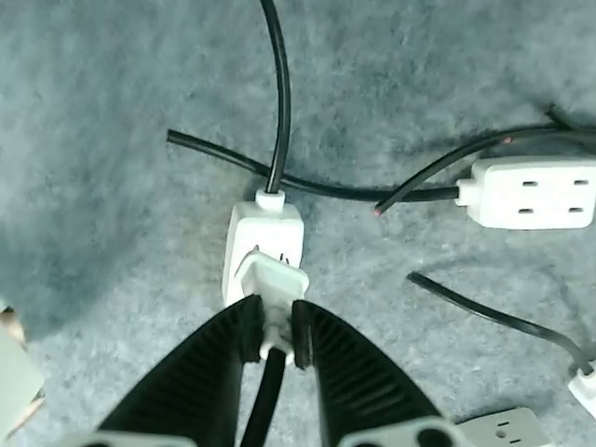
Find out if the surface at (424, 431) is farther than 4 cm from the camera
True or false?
True
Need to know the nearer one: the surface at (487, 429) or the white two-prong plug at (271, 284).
The white two-prong plug at (271, 284)
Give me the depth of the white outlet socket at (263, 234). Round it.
16 cm
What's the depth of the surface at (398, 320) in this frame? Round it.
22 cm
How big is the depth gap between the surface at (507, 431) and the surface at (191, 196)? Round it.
6 cm
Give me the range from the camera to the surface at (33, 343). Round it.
20 cm
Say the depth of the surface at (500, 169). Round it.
18 cm
